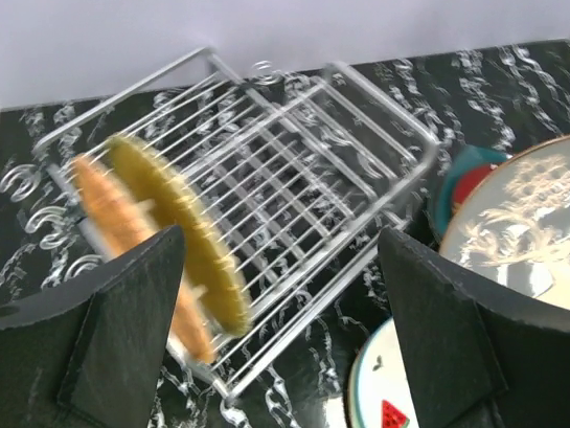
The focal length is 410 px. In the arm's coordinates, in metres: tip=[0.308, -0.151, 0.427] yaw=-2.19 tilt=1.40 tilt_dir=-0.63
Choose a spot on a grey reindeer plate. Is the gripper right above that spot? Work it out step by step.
Grey reindeer plate: pixel (538, 228)
Spot straight below the gripper: (265, 368)
Gap right in the image ~ 0.189 m
Gap up in the image ~ 0.064 m
Image right, in the arm's axes = (cos(yaw), sin(yaw)) = (cos(-2.19), sin(-2.19)) = (-0.580, -0.814)
Image up, in the arm's axes = (-sin(yaw), cos(yaw)) = (0.814, -0.580)
Move = gap right * image right + gap up * image up = 0.189 * (-0.580, -0.814) + 0.064 * (0.814, -0.580) = (-0.058, -0.191) m
Target = tip + move = (0.308, -0.151) + (-0.058, -0.191) = (0.250, -0.342) m
Length of the move = sqrt((-0.058)**2 + (-0.191)**2) = 0.200 m
Lined up (within 0.02 m)? 0.200 >= 0.02, so no
